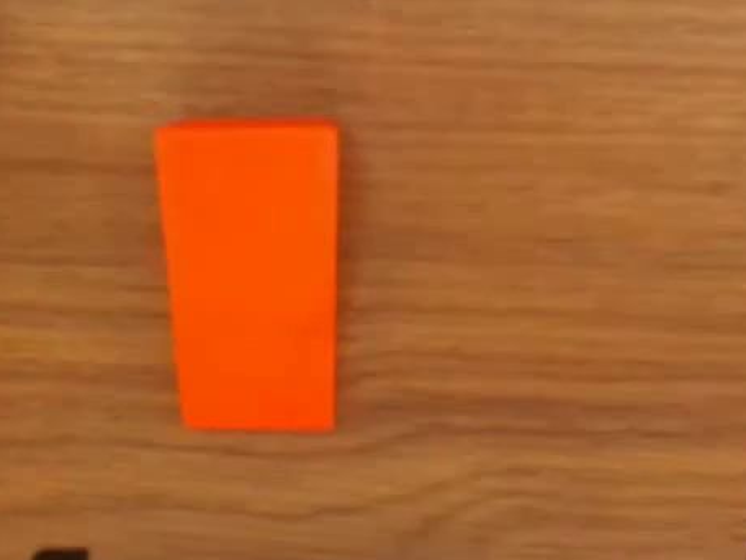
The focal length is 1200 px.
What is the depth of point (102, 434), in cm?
24.6
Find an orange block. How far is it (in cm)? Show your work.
Position in the image: (252, 277)
Endpoints: (166, 275), (339, 275)
Apparent size = 339 - 166 = 173 px
Actual size ≈ 3.1 cm
Distance from the camera = focal length · actual size / apparent size = 1200 · 3.1 / 173 = 21.5 cm
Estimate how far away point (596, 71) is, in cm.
20.9
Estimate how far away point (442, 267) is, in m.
0.225
